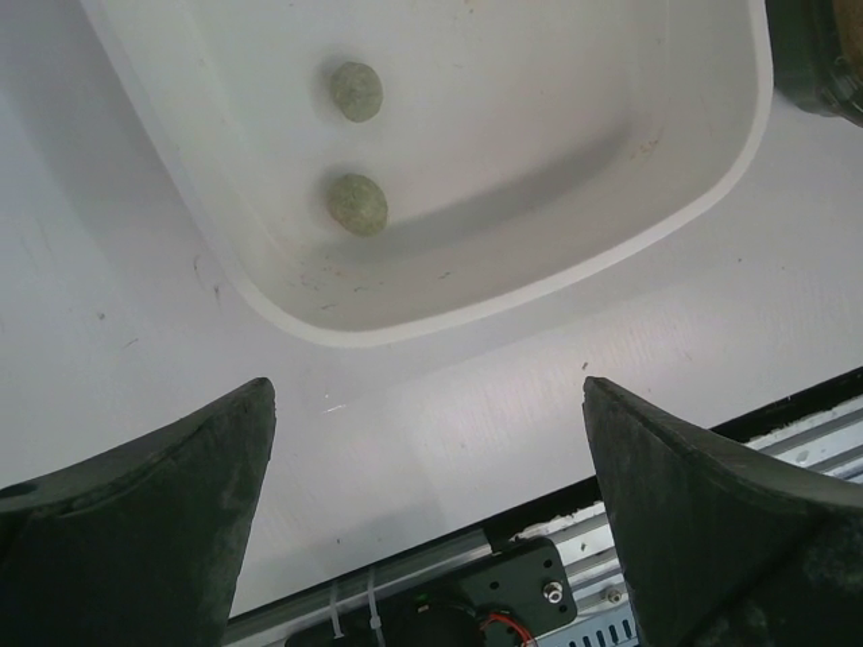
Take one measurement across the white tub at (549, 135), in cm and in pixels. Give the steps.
Actual size ≈ 26.4 cm
Edges: (170, 173), (742, 173)
Apparent size = 742 - 170 = 572 px
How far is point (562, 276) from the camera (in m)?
0.251
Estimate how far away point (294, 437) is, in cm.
32.9
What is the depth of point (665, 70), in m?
0.298
